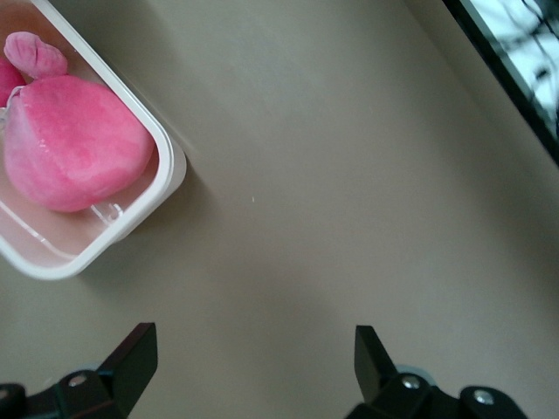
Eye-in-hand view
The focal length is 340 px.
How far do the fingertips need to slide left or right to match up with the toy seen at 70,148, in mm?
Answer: left: 231 mm
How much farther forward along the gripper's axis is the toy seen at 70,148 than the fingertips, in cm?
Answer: roughly 23.9 cm
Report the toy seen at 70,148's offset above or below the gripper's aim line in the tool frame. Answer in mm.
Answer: up: 105 mm
